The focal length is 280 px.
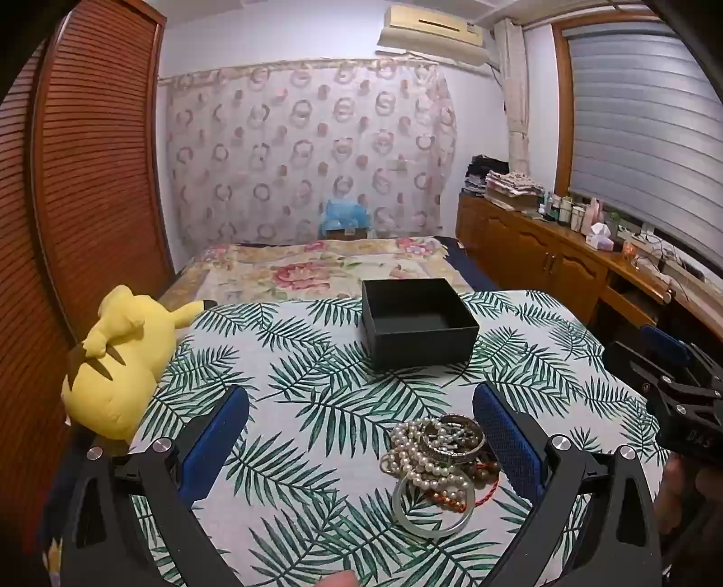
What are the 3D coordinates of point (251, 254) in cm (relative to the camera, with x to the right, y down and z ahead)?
(-58.3, -28.3, 138.6)

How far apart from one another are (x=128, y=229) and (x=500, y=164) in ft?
8.05

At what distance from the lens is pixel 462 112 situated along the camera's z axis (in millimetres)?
1799

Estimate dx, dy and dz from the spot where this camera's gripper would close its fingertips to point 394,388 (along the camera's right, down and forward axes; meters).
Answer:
(0.038, 0.058, 0.176)

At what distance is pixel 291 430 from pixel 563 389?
13.34 inches

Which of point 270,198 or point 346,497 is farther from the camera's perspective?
point 270,198

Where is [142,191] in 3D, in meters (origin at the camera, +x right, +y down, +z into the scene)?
(-0.958, -0.509, 0.853)

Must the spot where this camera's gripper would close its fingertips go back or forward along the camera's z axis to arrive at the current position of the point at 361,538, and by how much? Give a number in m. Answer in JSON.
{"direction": "forward", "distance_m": 0.033}

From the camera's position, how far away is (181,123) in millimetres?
1471

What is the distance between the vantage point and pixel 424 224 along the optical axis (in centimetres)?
223.5

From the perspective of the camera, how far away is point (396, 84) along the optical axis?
5.371 ft

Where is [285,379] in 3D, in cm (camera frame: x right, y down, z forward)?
(-8.9, 8.5, 31.4)

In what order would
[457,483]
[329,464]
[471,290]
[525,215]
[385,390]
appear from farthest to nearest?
[525,215]
[471,290]
[385,390]
[329,464]
[457,483]

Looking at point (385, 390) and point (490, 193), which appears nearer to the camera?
point (385, 390)

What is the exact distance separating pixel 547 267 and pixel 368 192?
1440mm

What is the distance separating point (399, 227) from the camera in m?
2.23

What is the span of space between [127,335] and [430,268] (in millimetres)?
1233

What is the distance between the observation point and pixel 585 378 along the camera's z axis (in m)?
0.29

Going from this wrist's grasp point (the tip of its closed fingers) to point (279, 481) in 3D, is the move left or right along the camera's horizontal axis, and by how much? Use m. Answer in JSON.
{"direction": "left", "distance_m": 0.072}

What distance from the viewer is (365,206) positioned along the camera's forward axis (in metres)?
2.14

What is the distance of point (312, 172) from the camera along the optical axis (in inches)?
76.16

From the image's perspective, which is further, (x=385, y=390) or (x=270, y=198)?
(x=270, y=198)

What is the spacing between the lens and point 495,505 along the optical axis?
0.584 ft

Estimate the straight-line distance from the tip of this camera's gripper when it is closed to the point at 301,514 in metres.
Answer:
0.15

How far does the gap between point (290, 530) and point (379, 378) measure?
0.20 metres

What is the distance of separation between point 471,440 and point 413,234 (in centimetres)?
218.7

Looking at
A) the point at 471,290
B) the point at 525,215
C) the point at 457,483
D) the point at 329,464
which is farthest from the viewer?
the point at 525,215
